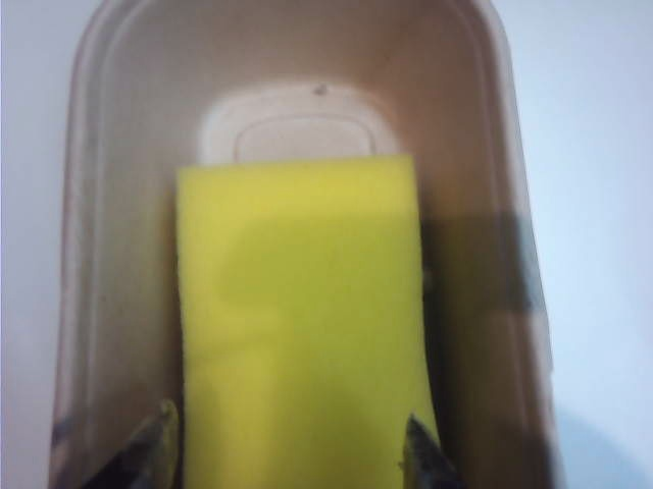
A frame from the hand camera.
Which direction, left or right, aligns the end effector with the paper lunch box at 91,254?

Left

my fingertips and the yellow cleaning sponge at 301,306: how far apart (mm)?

Roughly 32 mm

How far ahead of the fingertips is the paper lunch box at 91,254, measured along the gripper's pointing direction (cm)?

Roughly 3.3 cm

